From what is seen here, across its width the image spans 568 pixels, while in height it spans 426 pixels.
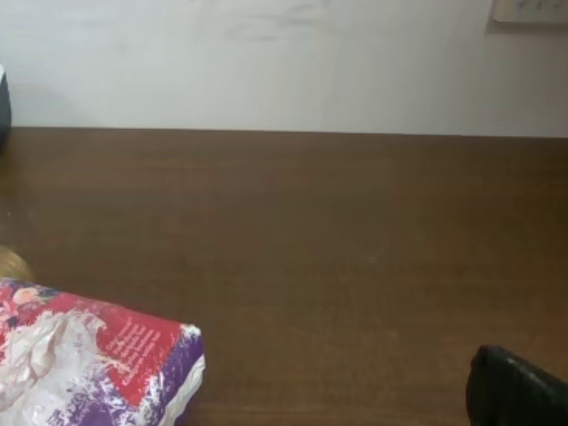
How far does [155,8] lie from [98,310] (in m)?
0.398

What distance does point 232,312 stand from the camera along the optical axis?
35.5cm

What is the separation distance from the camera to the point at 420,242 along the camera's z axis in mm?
458

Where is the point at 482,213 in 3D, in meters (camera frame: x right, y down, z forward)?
(0.186, -0.001, 0.512)

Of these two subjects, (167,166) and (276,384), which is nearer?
(276,384)

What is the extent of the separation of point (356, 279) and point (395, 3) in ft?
1.135

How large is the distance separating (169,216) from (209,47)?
23.0cm

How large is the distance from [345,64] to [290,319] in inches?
14.30

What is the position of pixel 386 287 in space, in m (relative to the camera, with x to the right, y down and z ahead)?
(0.075, 0.056, 0.399)

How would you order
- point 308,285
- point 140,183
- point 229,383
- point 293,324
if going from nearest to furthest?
point 229,383 → point 293,324 → point 308,285 → point 140,183

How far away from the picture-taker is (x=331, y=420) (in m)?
0.292

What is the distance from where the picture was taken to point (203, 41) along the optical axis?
56.5cm

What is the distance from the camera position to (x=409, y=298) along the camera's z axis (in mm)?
392

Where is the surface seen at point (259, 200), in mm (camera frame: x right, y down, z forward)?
(-25, -12, 488)

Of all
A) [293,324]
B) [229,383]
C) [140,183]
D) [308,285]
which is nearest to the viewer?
[229,383]

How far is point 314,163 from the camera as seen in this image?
0.571m

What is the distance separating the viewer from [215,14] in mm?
551

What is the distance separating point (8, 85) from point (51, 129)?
7.1 cm

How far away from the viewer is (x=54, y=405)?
0.203 meters

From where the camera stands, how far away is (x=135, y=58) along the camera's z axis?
0.562 meters

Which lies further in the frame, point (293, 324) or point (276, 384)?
point (293, 324)

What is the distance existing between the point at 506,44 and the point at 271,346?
49.3 centimetres

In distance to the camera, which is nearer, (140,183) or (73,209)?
(73,209)
